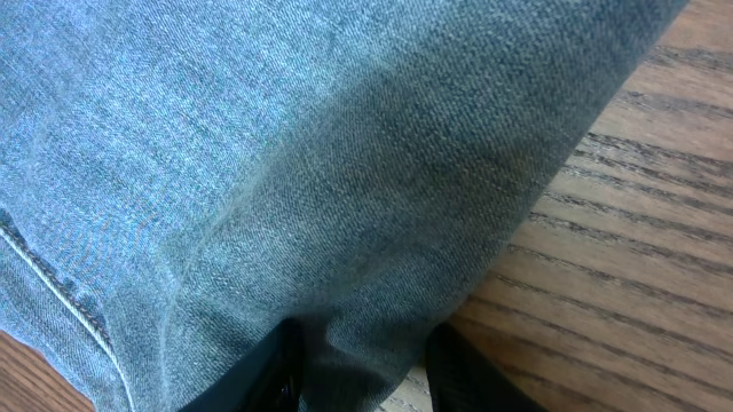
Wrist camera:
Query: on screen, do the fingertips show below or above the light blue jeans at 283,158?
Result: below
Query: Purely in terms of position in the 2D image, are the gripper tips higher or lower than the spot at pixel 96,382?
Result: higher
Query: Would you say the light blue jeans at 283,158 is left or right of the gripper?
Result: left
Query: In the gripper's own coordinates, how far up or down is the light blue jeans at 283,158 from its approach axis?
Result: up by 1.6 in
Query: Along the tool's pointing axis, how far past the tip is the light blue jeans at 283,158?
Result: 1.0 in
